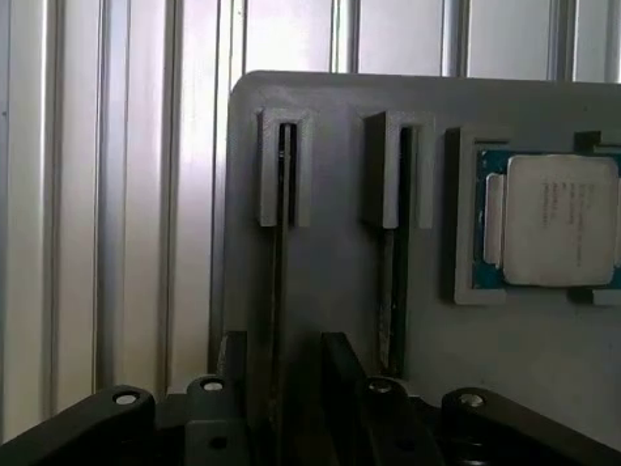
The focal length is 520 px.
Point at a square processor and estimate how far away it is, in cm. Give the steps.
Position in the image: (553, 211)
Endpoints: (552, 285), (554, 153)
Span in the image = √((554 − 552)² + (285 − 153)²) = 132 px
Actual span ≈ 4.3 cm
Distance from the camera = focal length × actual span ÷ span in the image = 520 × 4.3 ÷ 132 = 16.9 cm
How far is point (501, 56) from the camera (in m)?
0.183
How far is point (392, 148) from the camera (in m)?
0.152
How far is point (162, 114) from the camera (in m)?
0.179
